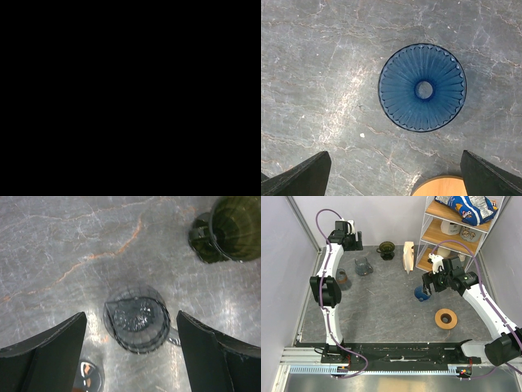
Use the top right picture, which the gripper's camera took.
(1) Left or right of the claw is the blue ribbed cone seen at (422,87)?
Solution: right
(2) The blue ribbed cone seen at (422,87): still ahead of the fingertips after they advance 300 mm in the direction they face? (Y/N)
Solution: N
